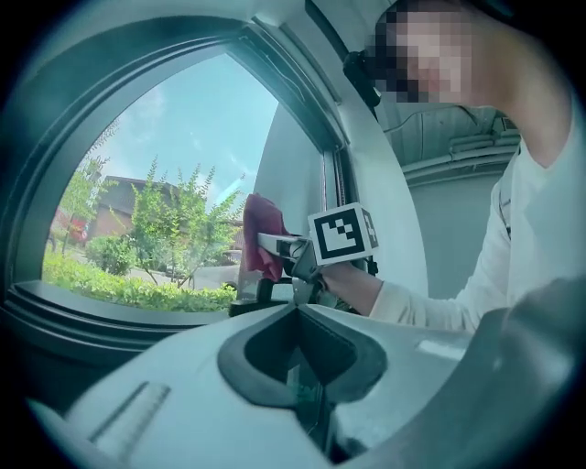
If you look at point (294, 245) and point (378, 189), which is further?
point (378, 189)

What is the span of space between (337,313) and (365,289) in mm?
112

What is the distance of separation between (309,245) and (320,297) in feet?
0.300

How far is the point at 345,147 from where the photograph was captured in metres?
0.679

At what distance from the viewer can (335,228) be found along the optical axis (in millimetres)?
155

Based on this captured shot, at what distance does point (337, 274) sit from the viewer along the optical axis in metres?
0.181

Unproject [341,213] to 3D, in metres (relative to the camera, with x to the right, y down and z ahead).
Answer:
(0.055, -0.024, 0.153)

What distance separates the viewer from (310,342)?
0.083 m

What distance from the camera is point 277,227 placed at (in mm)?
256

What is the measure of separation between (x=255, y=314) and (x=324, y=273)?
121mm

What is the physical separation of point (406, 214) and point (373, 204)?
14.2 cm

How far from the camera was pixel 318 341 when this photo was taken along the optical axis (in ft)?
0.250

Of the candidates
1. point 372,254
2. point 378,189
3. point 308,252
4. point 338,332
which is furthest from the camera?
point 378,189

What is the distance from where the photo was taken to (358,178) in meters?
0.614

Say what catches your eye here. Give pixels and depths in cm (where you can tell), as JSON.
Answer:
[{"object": "glass", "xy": [175, 155]}, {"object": "cloth", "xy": [260, 214], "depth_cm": 25.6}]

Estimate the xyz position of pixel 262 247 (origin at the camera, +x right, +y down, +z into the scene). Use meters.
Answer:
(-0.055, 0.023, 0.238)

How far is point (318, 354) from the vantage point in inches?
2.97

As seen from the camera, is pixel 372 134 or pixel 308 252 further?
pixel 372 134
